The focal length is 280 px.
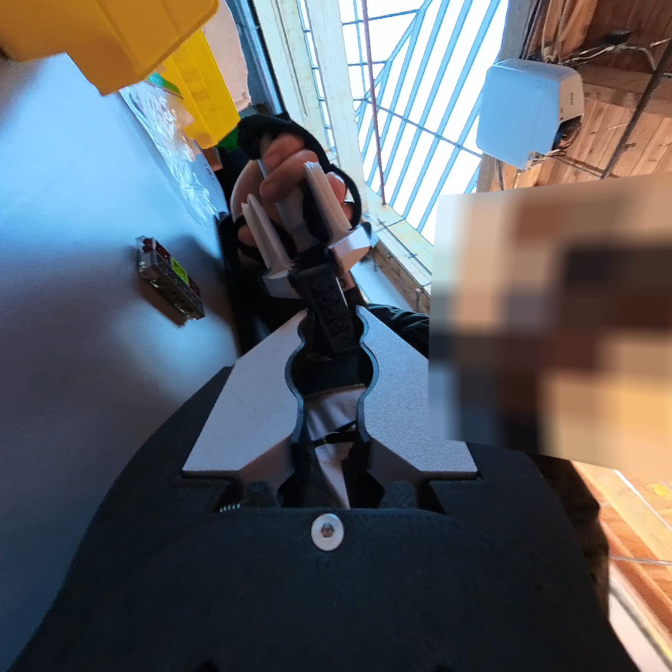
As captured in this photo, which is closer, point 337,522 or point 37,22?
point 337,522

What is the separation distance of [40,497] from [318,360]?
0.43m

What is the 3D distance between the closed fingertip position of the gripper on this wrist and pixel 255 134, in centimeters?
13.8

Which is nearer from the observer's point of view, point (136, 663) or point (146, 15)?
point (136, 663)

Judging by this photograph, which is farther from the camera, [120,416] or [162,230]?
[162,230]

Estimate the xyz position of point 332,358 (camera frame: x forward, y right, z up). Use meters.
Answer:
(0.494, -0.006, -0.040)

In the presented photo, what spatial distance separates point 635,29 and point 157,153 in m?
3.21

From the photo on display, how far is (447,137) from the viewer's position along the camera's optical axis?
4839 millimetres

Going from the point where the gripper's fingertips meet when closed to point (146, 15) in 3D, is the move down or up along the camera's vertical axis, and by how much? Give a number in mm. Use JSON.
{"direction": "up", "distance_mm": 136}

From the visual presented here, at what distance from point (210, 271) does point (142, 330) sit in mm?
178

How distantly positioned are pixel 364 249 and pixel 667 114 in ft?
9.19

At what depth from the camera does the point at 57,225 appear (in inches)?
4.59

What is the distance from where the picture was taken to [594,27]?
79.99 inches

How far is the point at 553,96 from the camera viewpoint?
1663 mm

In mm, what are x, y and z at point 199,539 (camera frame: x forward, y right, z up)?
(49, -24, -36)

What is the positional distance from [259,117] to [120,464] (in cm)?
21.2

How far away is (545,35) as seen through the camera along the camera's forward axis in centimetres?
198.8

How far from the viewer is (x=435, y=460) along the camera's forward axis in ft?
0.22

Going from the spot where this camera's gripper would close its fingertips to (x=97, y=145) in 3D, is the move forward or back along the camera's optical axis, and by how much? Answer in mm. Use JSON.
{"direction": "forward", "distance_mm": 28}

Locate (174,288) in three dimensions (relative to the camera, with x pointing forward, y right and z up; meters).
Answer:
(0.174, -0.100, 0.030)

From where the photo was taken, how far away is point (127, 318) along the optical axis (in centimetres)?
13.4

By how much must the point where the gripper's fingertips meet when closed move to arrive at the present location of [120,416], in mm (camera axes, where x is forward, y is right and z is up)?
(-48, -80, -44)

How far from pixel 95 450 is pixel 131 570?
58mm

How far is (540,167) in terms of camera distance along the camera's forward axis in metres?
2.82

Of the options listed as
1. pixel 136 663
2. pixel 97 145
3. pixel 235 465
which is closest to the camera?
pixel 136 663

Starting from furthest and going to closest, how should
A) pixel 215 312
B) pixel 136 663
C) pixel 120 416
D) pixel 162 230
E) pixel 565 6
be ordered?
pixel 565 6, pixel 215 312, pixel 162 230, pixel 120 416, pixel 136 663

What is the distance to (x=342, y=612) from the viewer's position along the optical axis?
0.136 ft
